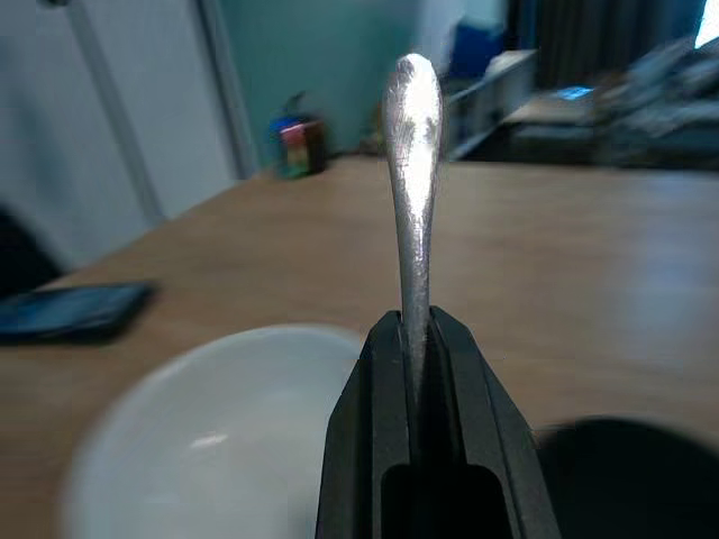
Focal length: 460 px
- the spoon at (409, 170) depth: 109 mm
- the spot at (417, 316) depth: 96 mm
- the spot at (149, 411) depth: 233 mm
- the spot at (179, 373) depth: 246 mm
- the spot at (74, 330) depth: 383 mm
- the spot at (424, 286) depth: 101 mm
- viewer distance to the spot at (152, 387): 239 mm
